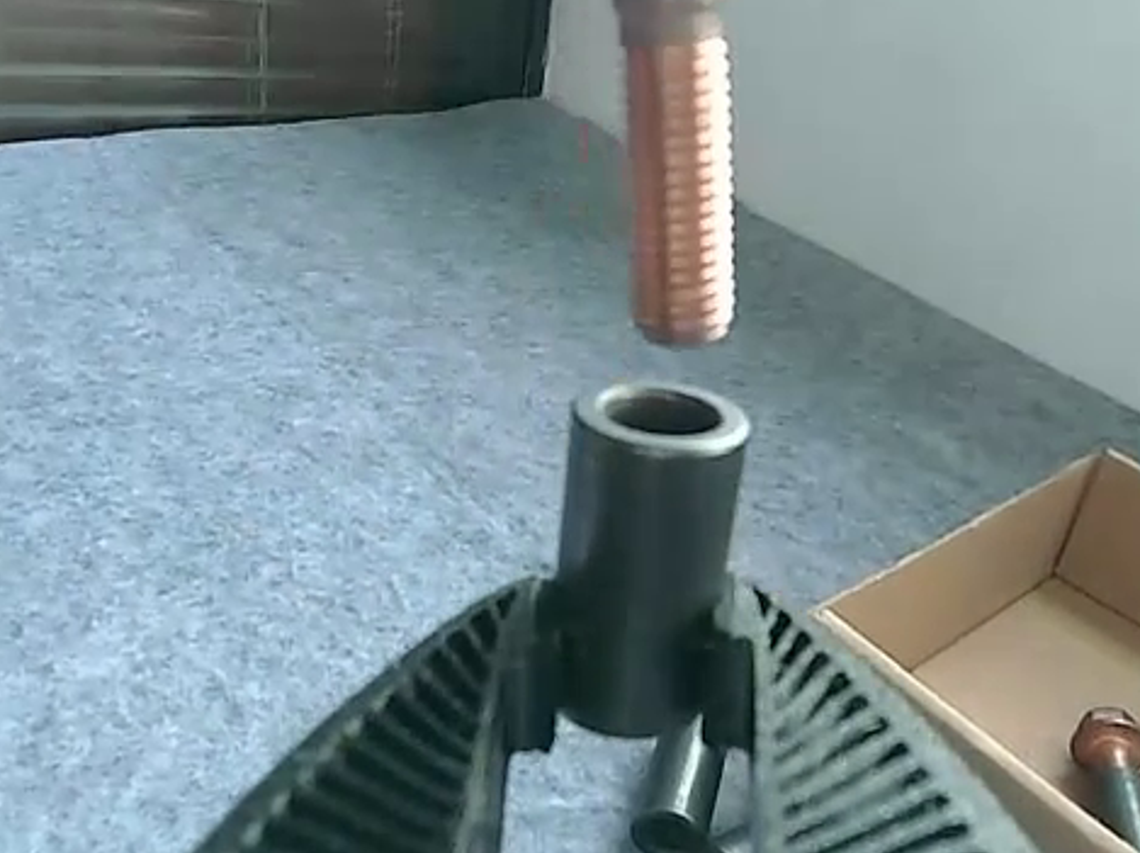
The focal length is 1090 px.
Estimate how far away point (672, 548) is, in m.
0.105
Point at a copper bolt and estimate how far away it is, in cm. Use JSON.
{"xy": [679, 81], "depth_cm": 8.7}
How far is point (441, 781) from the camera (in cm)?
9.1
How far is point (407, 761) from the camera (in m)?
0.092
